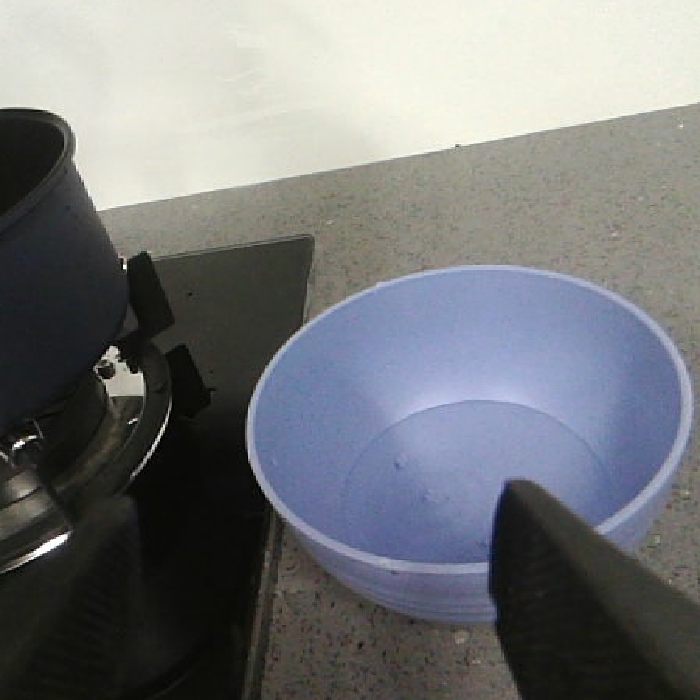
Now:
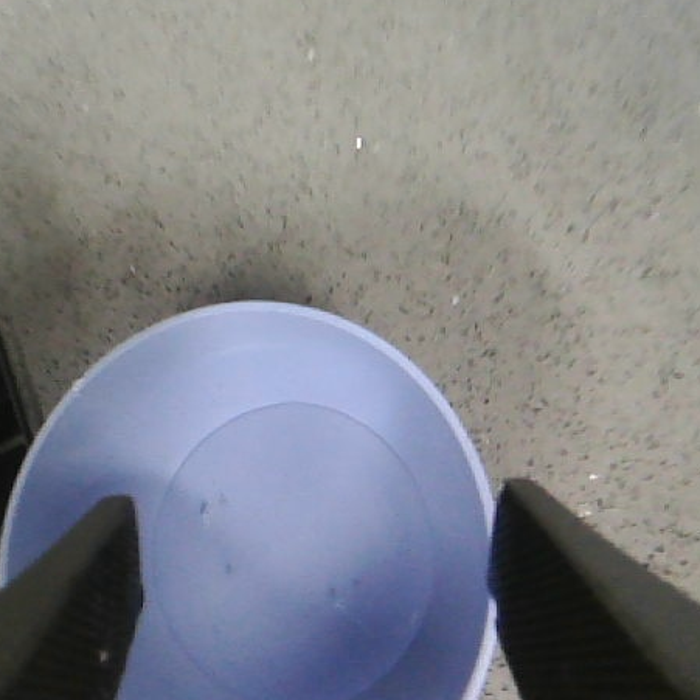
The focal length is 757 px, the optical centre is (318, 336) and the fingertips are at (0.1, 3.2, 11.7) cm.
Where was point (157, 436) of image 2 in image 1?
[402, 380]
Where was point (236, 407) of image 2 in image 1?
[469, 391]
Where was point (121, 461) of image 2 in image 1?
[364, 383]
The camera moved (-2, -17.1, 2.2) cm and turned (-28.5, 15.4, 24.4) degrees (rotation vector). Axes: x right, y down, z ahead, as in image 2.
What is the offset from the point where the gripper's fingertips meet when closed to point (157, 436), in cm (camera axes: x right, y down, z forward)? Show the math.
In image 1: (402, 380)
Lens distortion: small
With the camera's turn undone = (402, 380) rotated by (28.5, -15.4, -24.4) degrees = (121, -9)
Parallax in y = -9 - 436 = -445 px
Pixels from centre = -9 - 336 = -345 px
Depth = (focal length · move down - pixels from centre · move ahead) / parallax = (757 · (-17.1) - (-345) · 2.2) / (-445) = (-12944.7 - (-759)) / (-445) = -12185.7 / (-445) = 27.4 cm
Right of the camera = (x - centre x) · depth / focal length = (157 - 318) · 27.4 / 757 = -5.8 cm
Down from the camera = (y - centre y) · depth / focal length = (436 - 336) · 27.4 / 757 = 3.6 cm
Offset = (right, down, depth) - fingertips = (-5.8, 3.6, 27.4) - (0.1, 3.2, 11.7) = (-5.9, 0.4, 15.7) cm
Is that point where the fingertips would close? no
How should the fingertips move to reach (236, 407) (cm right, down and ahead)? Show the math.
In image 1: (469, 391)
Lens distortion: small
With the camera's turn undone = (469, 391) rotated by (28.5, -15.4, -24.4) degrees = (194, -25)
Parallax in y = -25 - 407 = -432 px
Pixels from centre = -25 - 336 = -361 px
Depth = (focal length · move down - pixels from centre · move ahead) / parallax = (757 · (-17.1) - (-361) · 2.2) / (-432) = (-12944.7 - (-794.2)) / (-432) = -12150.5 / (-432) = 28.1 cm
Right of the camera = (x - centre x) · depth / focal length = (236 - 318) · 28.1 / 757 = -3.0 cm
Down from the camera = (y - centre y) · depth / focal length = (407 - 336) · 28.1 / 757 = 2.6 cm
Offset = (right, down, depth) - fingertips = (-3.0, 2.6, 28.1) - (0.1, 3.2, 11.7) = (-3.1, -0.6, 16.4) cm
Is that point where the fingertips would close? no
